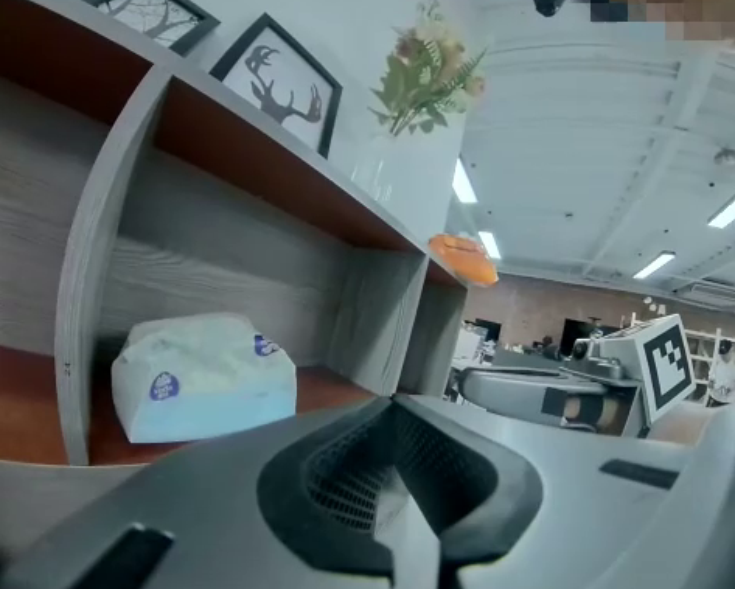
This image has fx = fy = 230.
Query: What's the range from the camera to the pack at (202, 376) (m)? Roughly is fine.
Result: 0.14
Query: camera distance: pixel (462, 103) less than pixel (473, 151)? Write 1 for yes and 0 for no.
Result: 1
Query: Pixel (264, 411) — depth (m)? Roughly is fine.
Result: 0.17
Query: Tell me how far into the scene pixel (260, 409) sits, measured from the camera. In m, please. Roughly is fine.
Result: 0.17
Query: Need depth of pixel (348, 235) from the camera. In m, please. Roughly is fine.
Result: 0.31
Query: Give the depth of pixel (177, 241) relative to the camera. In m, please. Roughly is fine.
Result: 0.19
